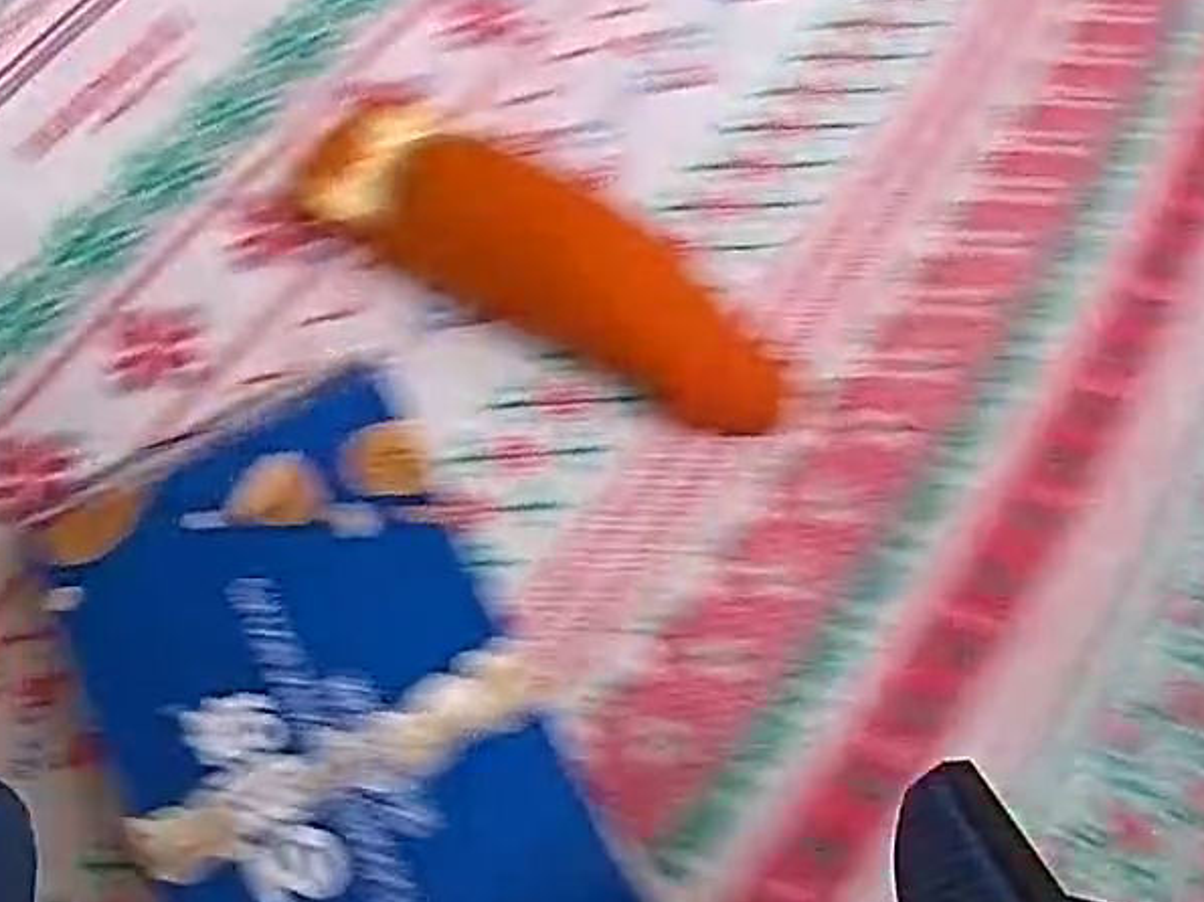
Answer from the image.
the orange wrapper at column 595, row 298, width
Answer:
0.9in
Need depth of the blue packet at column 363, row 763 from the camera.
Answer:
5.9in
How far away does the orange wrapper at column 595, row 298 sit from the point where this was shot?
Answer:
7.0in
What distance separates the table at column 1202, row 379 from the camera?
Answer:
7.3in
